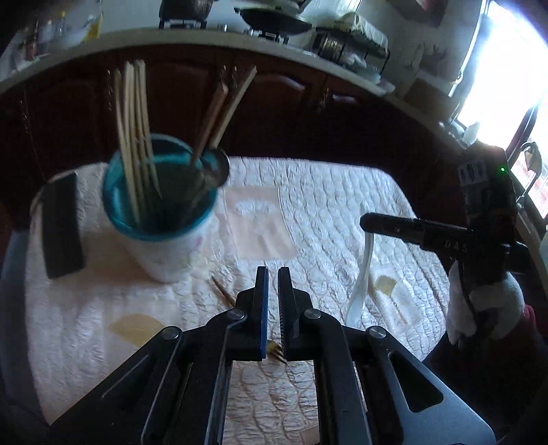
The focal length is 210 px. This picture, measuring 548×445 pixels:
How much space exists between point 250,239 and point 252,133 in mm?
644

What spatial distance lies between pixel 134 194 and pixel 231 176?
7.15 inches

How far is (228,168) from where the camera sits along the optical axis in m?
0.183

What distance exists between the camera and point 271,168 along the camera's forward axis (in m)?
0.383

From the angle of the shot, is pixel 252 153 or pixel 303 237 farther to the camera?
pixel 252 153

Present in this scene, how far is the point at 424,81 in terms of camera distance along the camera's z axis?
3.145 feet

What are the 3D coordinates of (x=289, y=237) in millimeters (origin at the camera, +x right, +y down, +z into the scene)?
(31, 23, 349)

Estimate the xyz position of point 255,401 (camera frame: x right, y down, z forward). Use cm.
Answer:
(-1.7, 19.7, 17.2)

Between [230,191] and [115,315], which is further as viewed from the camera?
[230,191]

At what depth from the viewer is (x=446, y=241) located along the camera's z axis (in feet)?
0.378

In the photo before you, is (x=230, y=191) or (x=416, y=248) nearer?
(x=230, y=191)

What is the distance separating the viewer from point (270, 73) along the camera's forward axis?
2.075ft

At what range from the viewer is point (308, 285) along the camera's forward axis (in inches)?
11.77

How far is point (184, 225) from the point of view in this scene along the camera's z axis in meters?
0.197

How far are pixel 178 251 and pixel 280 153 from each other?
2.856ft

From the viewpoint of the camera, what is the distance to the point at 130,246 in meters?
0.170

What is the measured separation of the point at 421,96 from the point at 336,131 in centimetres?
86.9
